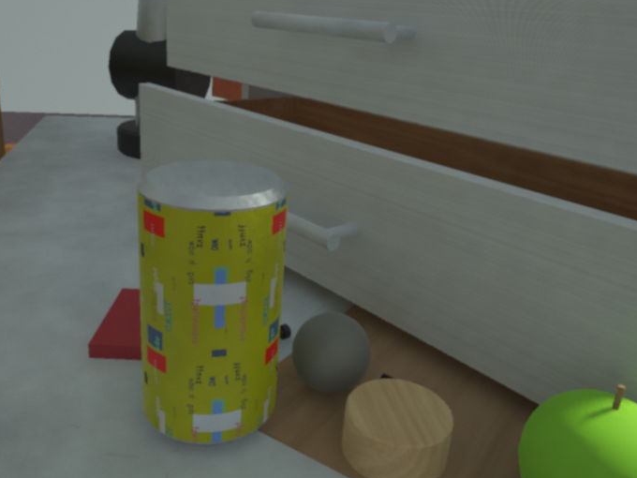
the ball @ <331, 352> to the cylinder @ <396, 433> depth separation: 3.9cm.
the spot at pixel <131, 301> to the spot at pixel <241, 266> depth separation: 13.9cm.
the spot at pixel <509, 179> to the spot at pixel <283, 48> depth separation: 6.8cm.
